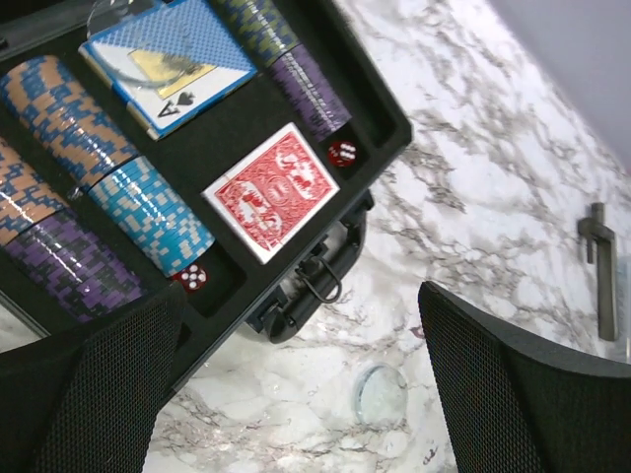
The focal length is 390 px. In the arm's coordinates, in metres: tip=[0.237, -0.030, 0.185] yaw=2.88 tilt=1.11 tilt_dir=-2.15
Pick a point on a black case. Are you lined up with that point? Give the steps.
Black case: pixel (242, 290)
Going straight down, the gripper lands at: (202, 293)
Gap right in the picture ≈ 0.024 m
Gap up in the picture ≈ 0.002 m
Picture right, in the arm's axes = (cos(yaw), sin(yaw)) = (cos(2.88), sin(2.88)) = (-0.966, 0.259)
Picture up, in the arm's axes = (-sin(yaw), cos(yaw)) = (-0.259, -0.966)
Move = gap right · picture right + gap up · picture up = 0.024 · (-0.966, 0.259) + 0.002 · (-0.259, -0.966) = (-0.024, 0.004) m
Goal = tip + move = (0.237, -0.030) + (-0.024, 0.004) = (0.213, -0.026) m
Length of the move = √((-0.024)² + 0.004²) = 0.024 m
Lined up (within 0.02 m)? 0.024 ≥ 0.02, so no
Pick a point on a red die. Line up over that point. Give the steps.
Red die: pixel (342, 152)
Going straight down, the gripper lands at: (202, 293)
Gap right in the picture ≈ 0.112 m
Gap up in the picture ≈ 0.121 m
Picture right, in the arm's axes = (cos(yaw), sin(yaw)) = (cos(2.88), sin(2.88)) = (-0.966, 0.259)
Picture up, in the arm's axes = (-sin(yaw), cos(yaw)) = (-0.259, -0.966)
Move = gap right · picture right + gap up · picture up = 0.112 · (-0.966, 0.259) + 0.121 · (-0.259, -0.966) = (-0.140, -0.088) m
Goal = tip + move = (0.237, -0.030) + (-0.140, -0.088) = (0.097, -0.118) m
Length of the move = √((-0.140)² + (-0.088)²) = 0.165 m
Lined up before the move (within 0.02 m)? 0.165 ≥ 0.02, so no
